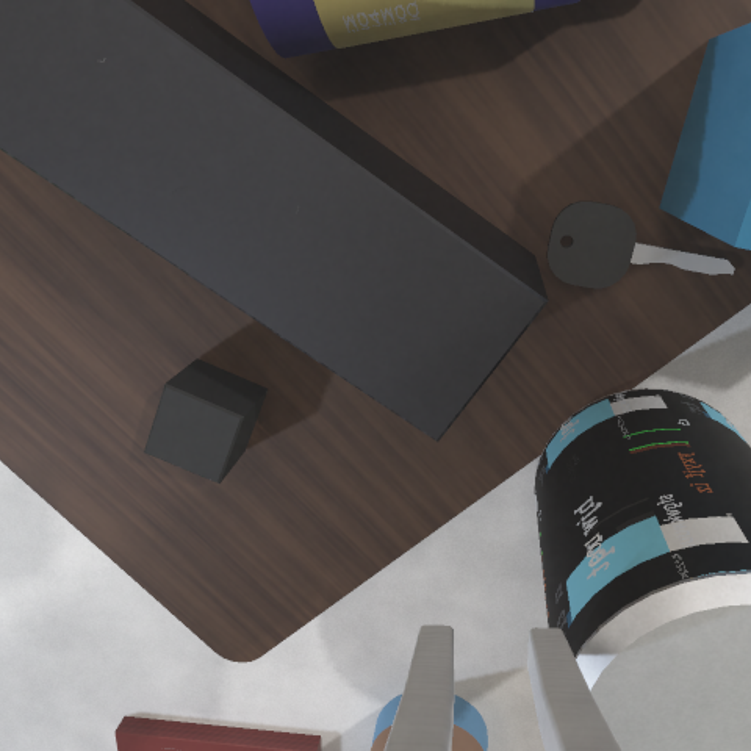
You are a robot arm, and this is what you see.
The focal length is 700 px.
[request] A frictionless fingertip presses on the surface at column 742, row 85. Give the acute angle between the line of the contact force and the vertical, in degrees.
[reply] 90
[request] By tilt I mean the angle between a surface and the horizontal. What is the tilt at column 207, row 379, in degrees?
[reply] 90
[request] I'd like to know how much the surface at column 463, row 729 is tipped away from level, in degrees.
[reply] 89
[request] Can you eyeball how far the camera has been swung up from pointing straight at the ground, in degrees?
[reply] 22
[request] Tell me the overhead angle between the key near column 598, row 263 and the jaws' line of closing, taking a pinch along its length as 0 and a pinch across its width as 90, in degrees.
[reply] 9
